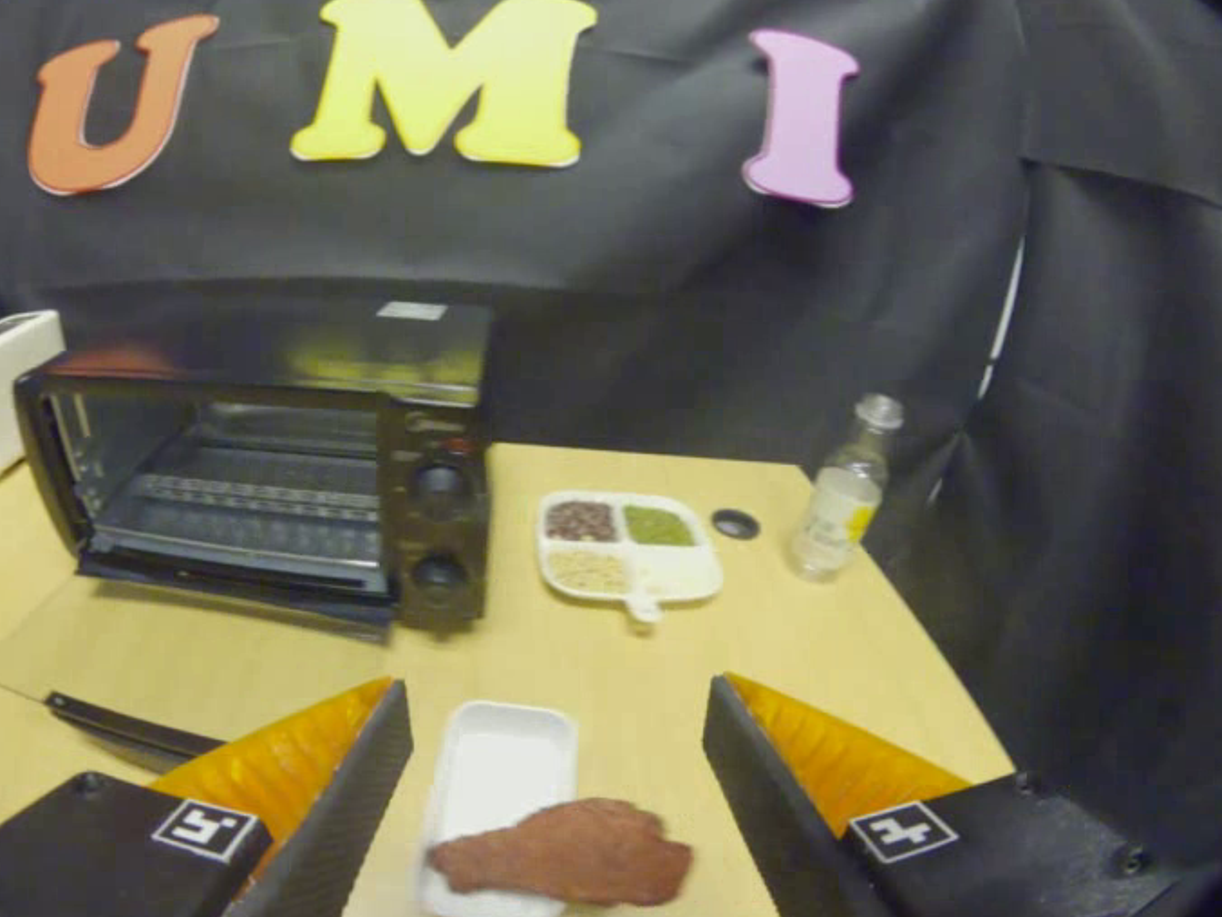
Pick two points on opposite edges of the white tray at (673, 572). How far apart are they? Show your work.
True size ~ 16.5 cm
Opposite edges: (538, 553), (718, 561)
Apparent size = sqrt((718 - 538)**2 + (561 - 553)**2) = 180 px
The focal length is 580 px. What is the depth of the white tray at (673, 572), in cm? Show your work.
Distance from the camera = focal length * true size / apparent size = 580 * 16.5 / 180 = 53.2 cm
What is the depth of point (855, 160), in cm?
61.9
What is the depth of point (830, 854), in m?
0.062
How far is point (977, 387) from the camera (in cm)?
75.4
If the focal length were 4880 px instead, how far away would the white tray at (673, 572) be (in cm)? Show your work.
Distance from the camera = focal length * true size / apparent size = 4880 * 16.5 / 180 = 447.3 cm
